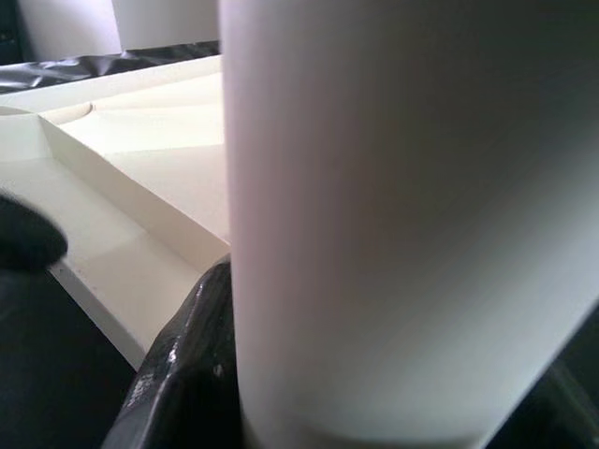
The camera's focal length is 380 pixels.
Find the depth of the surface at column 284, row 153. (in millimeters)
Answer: 46 mm
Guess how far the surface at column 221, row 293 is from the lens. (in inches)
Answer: 2.6 in
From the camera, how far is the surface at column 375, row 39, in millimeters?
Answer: 35 mm
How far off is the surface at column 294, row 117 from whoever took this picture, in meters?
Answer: 0.043 m
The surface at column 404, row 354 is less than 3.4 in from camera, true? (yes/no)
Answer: yes
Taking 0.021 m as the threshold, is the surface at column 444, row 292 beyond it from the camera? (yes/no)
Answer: yes
